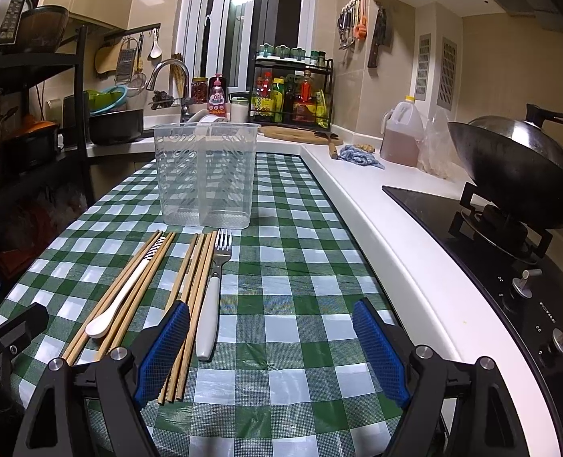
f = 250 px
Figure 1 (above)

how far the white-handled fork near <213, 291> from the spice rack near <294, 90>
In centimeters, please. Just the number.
118.0
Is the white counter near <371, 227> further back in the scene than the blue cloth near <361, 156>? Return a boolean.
false
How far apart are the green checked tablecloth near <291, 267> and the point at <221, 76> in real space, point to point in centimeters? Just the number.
121.4
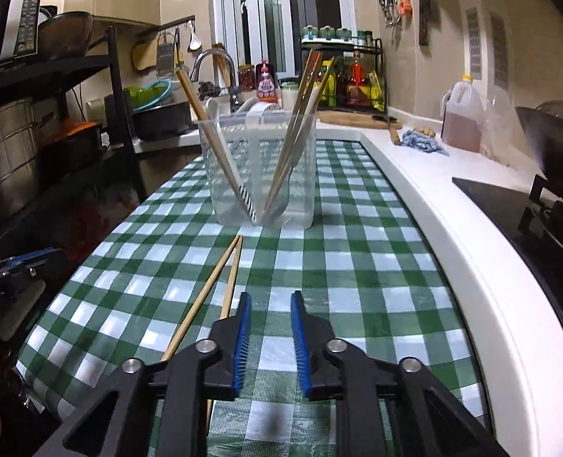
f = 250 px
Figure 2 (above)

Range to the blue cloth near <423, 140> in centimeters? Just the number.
51.2
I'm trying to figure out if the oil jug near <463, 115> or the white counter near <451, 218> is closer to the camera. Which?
white counter
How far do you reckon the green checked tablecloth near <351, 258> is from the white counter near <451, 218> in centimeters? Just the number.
13.8
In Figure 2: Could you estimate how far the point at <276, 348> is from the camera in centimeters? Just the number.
18.8
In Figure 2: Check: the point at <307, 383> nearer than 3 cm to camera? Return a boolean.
false
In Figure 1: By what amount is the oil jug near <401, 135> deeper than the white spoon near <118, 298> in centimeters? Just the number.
51.0
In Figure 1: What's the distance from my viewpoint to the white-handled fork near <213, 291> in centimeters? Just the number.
24.4
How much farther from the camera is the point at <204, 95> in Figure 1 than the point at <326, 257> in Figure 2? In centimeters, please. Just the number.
89.3
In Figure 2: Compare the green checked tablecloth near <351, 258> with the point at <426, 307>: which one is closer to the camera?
point at <426, 307>
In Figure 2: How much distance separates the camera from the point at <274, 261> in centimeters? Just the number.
28.3
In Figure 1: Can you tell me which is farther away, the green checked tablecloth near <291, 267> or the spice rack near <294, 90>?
spice rack
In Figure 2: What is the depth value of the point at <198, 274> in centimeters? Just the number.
26.6
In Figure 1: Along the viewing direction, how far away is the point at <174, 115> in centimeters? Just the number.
117.8
